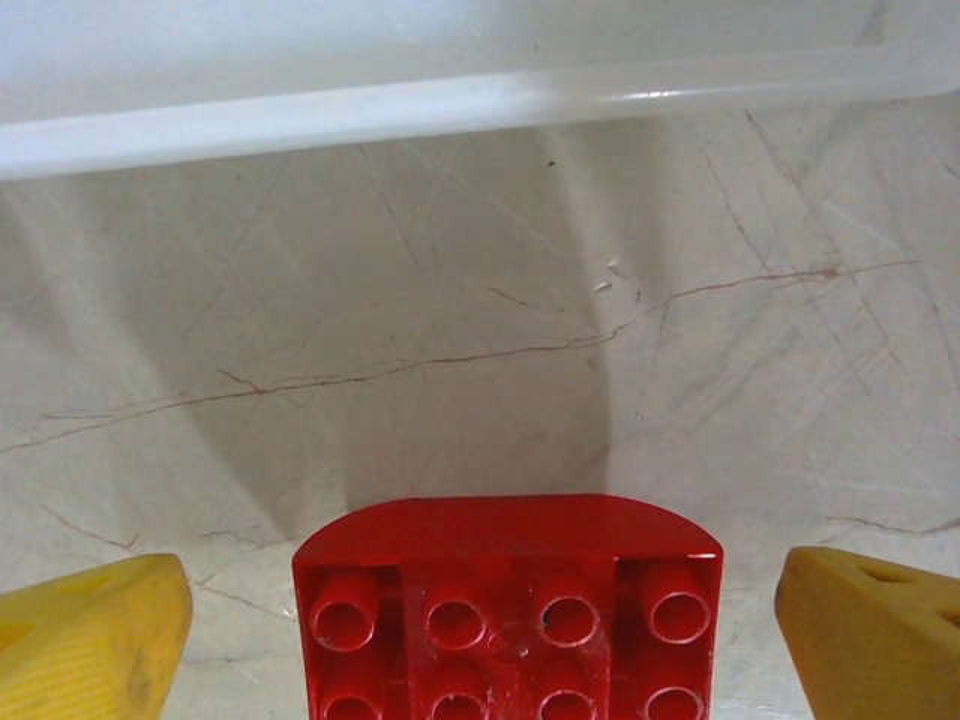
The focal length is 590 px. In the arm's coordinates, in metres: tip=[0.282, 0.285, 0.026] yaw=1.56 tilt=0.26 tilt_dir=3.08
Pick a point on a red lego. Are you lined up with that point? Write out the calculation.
Red lego: at (548, 606)
Where the gripper would land: (482, 584)
Gap right in the image ≈ 0.009 m
Gap up in the image ≈ 0.001 m
Image right, in the arm's axes = (cos(yaw), sin(yaw)) = (cos(1.56), sin(1.56)) = (0.011, 1.000)
Image up, in the arm's axes = (-sin(yaw), cos(yaw)) = (-1.000, 0.011)
Move = gap right · image right + gap up · image up = 0.009 · (0.011, 1.000) + 0.001 · (-1.000, 0.011) = (-0.001, 0.009) m
Goal = tip + move = (0.282, 0.285) + (-0.001, 0.009) = (0.281, 0.294) m
Length of the move = √((-0.001)² + 0.009²) = 0.009 m
Lined up (within 0.02 m)? 0.009 < 0.02, so yes
